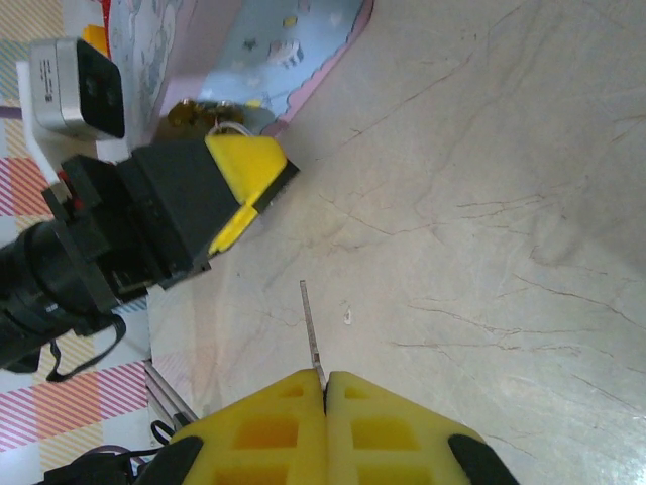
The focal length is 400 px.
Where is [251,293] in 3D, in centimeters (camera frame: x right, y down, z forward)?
(-5.0, 3.8, 30.1)

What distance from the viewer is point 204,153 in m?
0.182

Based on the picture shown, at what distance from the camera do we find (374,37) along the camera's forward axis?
173 millimetres

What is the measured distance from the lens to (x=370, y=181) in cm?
18.3

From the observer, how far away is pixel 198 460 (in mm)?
58

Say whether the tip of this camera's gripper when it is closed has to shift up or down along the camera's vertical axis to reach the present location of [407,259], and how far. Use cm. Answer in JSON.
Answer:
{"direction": "up", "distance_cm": 2.9}

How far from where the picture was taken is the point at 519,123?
12.5cm

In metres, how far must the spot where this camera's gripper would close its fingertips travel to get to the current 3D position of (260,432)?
0.024

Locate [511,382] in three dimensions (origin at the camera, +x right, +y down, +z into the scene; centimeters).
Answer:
(6.6, 4.7, 13.5)

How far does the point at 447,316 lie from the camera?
0.507 ft

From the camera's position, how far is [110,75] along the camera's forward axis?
0.694 feet

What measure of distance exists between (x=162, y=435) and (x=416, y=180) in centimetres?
48.8

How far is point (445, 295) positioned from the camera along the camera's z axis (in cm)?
15.4

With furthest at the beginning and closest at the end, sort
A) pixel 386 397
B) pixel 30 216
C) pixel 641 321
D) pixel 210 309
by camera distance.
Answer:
1. pixel 30 216
2. pixel 210 309
3. pixel 641 321
4. pixel 386 397

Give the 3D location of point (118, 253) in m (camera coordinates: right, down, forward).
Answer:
(-0.088, 0.004, 0.175)

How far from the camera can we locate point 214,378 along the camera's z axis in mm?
391

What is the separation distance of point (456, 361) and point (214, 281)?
0.847 ft

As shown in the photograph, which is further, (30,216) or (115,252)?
(30,216)

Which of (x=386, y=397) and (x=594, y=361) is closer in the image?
(x=386, y=397)

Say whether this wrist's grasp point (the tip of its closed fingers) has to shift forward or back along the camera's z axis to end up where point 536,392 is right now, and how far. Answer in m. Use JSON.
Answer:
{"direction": "forward", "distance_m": 0.035}

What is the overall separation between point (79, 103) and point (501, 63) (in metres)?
0.180

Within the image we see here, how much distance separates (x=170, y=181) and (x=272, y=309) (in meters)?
0.127

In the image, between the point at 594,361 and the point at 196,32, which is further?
the point at 196,32

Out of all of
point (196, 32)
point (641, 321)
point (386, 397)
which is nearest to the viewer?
point (386, 397)

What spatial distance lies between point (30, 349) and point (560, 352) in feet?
0.771

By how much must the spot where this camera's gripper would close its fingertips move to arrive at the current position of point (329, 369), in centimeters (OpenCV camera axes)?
(0.5, 3.6, 13.2)

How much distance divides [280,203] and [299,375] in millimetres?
177
